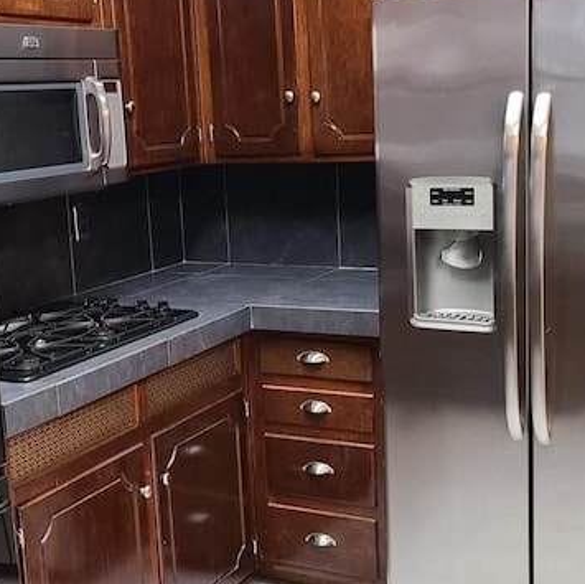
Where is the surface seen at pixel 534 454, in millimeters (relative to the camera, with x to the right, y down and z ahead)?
(588, 394, 2534)

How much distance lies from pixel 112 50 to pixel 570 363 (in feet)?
4.94

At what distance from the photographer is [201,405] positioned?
116 inches

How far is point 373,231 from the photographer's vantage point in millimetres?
3577

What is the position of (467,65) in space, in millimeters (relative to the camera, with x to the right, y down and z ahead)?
(406, -527, 2454)

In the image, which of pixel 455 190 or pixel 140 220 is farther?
pixel 140 220

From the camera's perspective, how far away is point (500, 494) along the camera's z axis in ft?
8.52

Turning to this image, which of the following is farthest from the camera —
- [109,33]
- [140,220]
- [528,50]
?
[140,220]

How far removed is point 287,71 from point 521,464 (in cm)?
145

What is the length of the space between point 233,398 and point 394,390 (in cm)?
61

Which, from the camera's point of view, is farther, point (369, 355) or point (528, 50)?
point (369, 355)

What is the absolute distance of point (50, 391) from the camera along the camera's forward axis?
2340 millimetres

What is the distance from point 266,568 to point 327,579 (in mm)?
216

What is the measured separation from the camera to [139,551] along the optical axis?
2.69m

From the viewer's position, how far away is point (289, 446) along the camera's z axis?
316cm

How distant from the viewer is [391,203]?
2602mm

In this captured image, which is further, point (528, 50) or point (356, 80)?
point (356, 80)

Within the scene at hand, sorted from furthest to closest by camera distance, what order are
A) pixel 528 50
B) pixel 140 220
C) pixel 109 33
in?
1. pixel 140 220
2. pixel 109 33
3. pixel 528 50

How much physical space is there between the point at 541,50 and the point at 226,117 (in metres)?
1.31

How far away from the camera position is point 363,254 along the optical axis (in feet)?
11.8

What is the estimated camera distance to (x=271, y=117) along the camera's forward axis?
3352 millimetres

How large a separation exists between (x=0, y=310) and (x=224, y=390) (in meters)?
0.70

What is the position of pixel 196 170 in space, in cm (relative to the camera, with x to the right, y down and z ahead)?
(-35, -45, 387)
